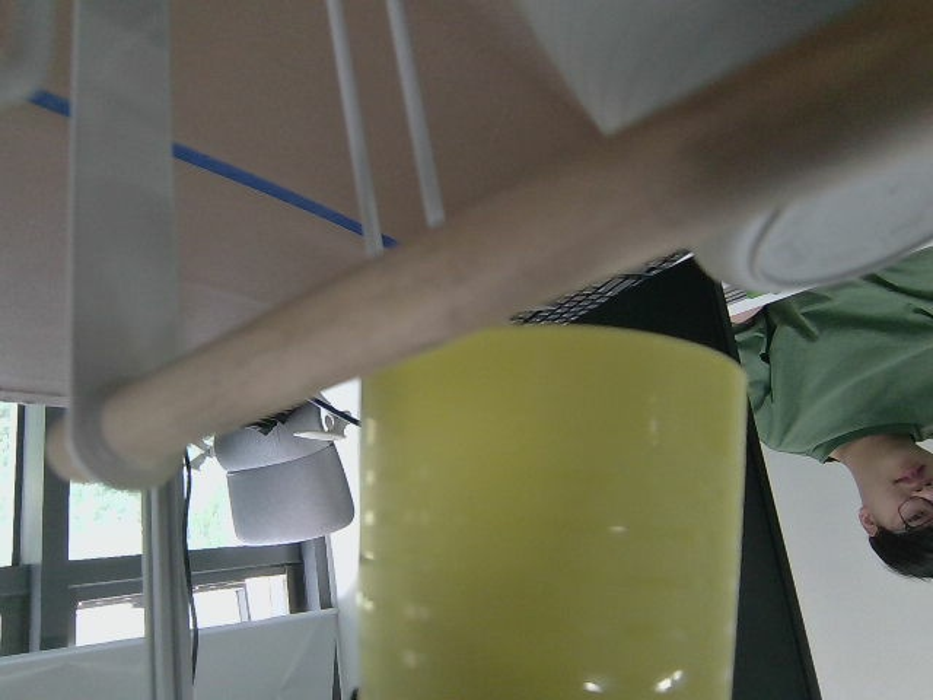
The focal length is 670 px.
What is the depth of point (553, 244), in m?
0.07
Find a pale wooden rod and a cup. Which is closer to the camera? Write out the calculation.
Pale wooden rod: at (821, 113), depth ≈ 5.5 cm
Cup: at (556, 467), depth ≈ 9.7 cm
Compare the depths: 5.5 < 9.7
Closer: pale wooden rod
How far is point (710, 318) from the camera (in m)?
0.42
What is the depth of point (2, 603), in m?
1.71
